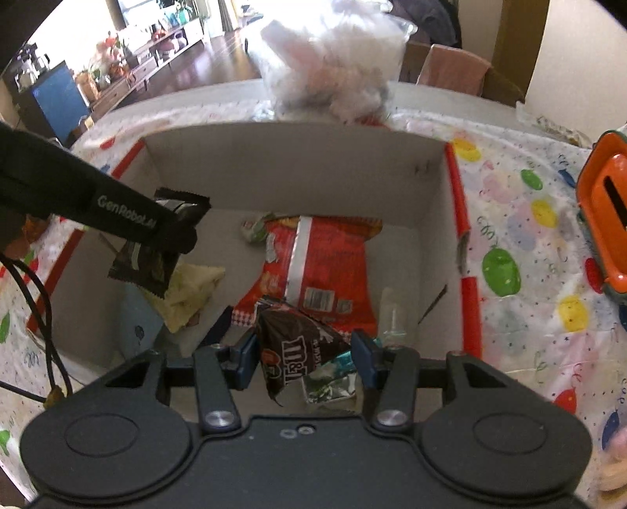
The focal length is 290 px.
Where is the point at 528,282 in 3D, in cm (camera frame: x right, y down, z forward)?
(22.3, 1.5, 23.3)

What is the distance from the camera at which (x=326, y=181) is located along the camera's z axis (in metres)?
0.250

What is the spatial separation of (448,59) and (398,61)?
14.95 inches

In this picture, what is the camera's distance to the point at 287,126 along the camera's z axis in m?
0.213

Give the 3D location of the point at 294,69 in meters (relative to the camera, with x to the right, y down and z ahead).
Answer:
(-0.016, -0.244, 0.302)

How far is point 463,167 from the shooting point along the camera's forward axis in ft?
1.058

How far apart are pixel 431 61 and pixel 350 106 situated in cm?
42.8

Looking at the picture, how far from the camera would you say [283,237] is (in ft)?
0.713

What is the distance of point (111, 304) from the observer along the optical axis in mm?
224

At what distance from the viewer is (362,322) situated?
201 millimetres

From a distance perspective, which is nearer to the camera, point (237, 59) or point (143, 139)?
point (143, 139)

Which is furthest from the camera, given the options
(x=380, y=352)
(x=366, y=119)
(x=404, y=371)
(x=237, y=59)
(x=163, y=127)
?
(x=237, y=59)

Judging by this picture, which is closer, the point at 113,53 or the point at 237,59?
the point at 113,53

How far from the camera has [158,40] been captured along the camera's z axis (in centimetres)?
230.2

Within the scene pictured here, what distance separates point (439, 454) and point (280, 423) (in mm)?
34

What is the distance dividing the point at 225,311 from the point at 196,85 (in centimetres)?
294.1

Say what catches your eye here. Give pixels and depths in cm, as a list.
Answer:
- red snack bag (318, 266): 20.5 cm
- pale yellow packet (188, 290): 20.7 cm

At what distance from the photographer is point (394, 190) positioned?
24.1 cm
